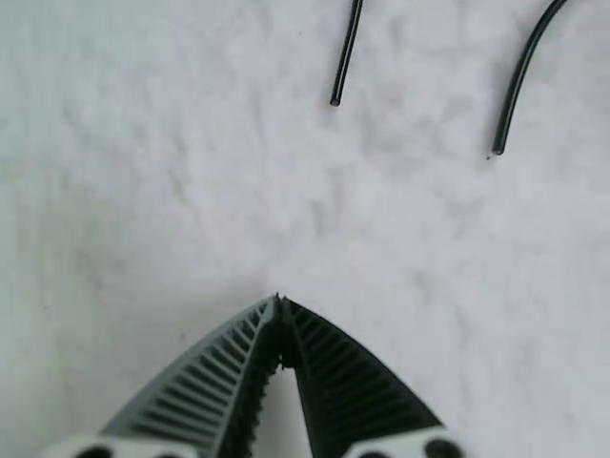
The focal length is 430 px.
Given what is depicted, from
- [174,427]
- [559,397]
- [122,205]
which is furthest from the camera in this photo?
[122,205]

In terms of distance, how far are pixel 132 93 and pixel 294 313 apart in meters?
0.092

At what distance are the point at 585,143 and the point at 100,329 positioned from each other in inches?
6.04

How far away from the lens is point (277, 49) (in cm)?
13.7

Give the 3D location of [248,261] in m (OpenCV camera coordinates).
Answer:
(-0.015, 0.012, 0.133)

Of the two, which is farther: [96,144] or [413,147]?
[96,144]

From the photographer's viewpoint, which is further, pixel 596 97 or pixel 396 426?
pixel 596 97

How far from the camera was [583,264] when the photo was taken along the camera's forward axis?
0.116m

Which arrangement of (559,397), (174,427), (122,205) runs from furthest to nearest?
(122,205)
(559,397)
(174,427)

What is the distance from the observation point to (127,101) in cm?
14.6

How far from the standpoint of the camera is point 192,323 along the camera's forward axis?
13.4 cm

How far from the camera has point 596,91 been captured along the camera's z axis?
0.118 m

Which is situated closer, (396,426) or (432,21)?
(396,426)

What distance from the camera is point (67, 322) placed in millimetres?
142

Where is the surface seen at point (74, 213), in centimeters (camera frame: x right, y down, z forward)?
(-7.4, -0.4, 14.6)

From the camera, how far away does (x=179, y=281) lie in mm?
136

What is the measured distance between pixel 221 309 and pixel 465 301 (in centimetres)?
7.1

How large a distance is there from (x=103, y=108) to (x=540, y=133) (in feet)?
0.447

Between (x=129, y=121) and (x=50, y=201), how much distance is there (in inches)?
1.51

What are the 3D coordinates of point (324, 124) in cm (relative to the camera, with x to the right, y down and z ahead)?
(0.9, -3.0, 13.2)

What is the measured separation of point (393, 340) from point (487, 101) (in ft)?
0.237

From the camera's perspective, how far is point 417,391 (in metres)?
0.120

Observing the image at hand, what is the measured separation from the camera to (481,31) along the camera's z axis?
0.410 feet
